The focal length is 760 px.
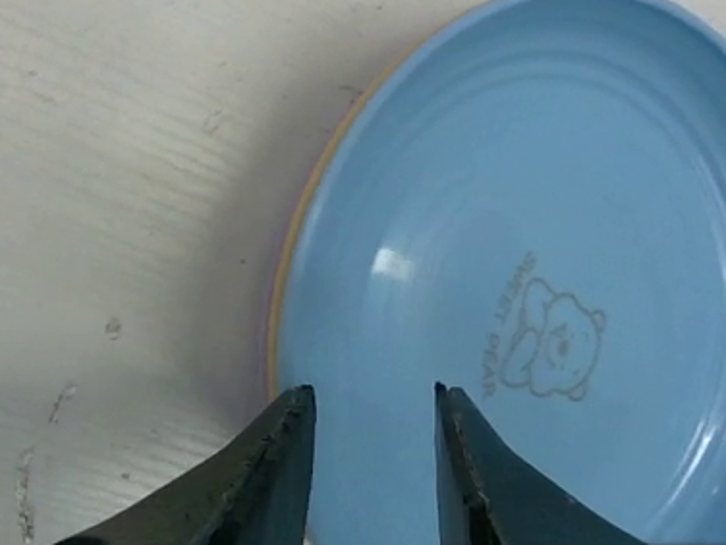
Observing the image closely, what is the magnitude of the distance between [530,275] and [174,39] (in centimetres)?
11.9

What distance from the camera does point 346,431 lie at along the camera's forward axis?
196 millimetres

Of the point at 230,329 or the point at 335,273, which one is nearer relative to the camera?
the point at 335,273

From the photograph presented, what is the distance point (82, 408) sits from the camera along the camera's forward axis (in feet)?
0.652

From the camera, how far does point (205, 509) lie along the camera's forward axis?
90 millimetres

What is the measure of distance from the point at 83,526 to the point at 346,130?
0.124 metres

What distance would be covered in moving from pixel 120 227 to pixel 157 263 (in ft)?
0.043

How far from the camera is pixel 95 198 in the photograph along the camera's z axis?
0.653 ft

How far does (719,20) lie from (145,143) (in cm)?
21.2

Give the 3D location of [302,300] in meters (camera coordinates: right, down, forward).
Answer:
(-0.014, 0.007, 0.176)

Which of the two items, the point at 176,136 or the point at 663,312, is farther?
the point at 663,312

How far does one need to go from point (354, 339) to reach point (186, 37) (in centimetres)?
9.2

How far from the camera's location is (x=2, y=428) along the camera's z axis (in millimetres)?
192

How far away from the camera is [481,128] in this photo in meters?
0.209

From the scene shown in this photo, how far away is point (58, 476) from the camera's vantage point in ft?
0.646

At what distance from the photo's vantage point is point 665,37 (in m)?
0.217

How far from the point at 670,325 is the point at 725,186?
0.163ft

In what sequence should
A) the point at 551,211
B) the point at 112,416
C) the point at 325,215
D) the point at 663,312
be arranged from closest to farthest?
the point at 325,215 < the point at 112,416 < the point at 551,211 < the point at 663,312

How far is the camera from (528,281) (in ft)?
0.733

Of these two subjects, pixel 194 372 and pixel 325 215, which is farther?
pixel 194 372

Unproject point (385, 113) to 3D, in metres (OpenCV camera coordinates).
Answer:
(0.006, -0.039, 0.186)

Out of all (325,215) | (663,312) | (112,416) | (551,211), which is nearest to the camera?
(325,215)

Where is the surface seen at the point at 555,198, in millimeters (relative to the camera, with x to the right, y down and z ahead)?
(58, -22, 225)
